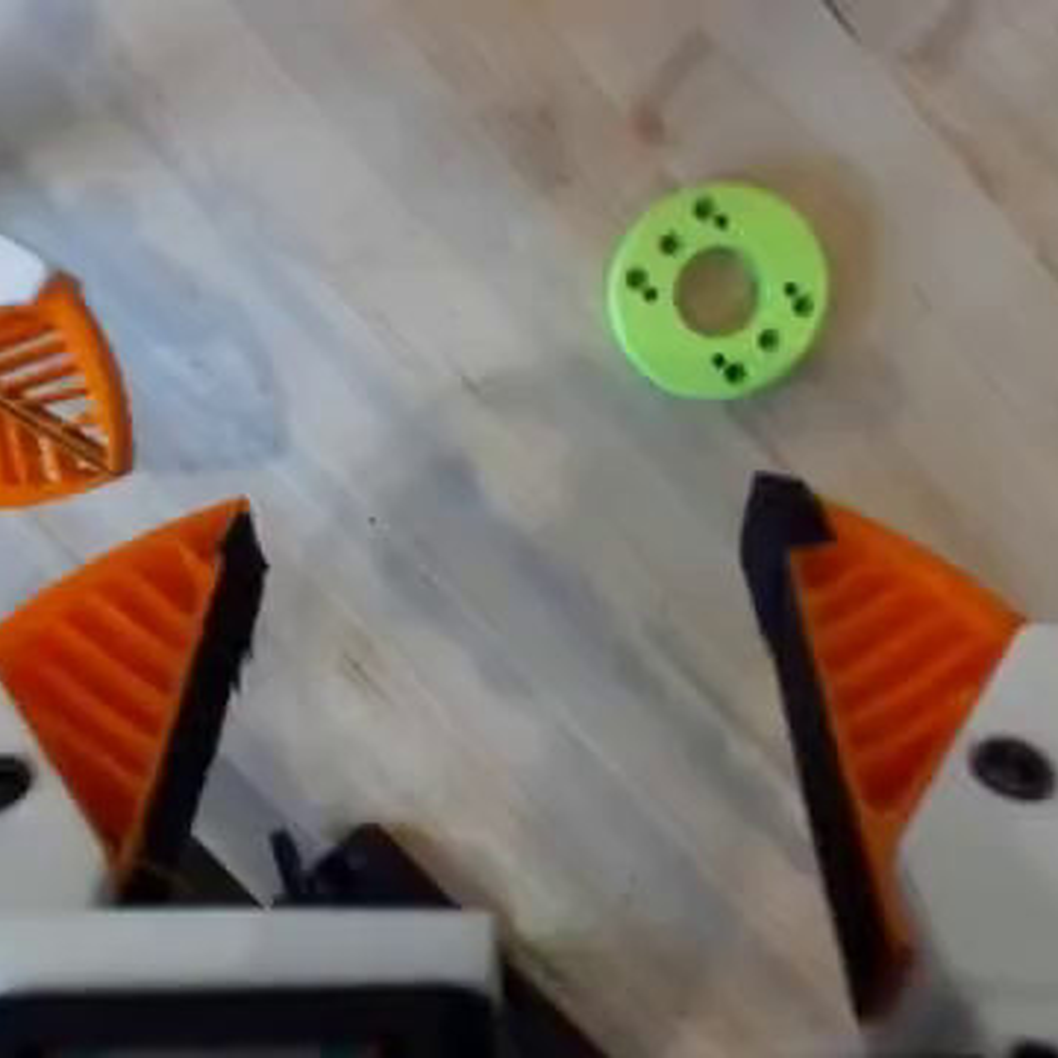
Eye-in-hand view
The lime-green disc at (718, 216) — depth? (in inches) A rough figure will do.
18 inches.

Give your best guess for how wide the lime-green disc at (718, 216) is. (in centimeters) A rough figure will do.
9 centimeters.

